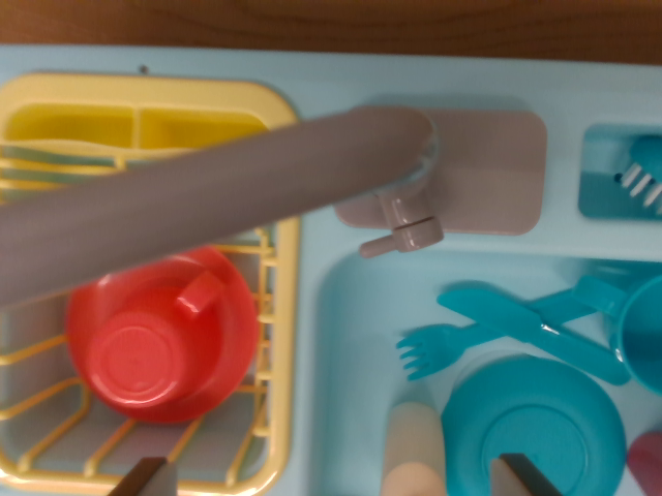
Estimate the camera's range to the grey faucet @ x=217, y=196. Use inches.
Around 4.2 inches

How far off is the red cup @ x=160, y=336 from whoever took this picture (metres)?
Around 0.290 metres

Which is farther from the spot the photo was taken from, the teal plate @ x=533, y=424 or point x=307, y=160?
The teal plate @ x=533, y=424

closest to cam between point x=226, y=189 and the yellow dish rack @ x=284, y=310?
Point x=226, y=189

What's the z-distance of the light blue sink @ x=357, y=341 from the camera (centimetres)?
Around 33.8 centimetres

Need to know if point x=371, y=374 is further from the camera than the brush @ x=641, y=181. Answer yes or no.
Yes

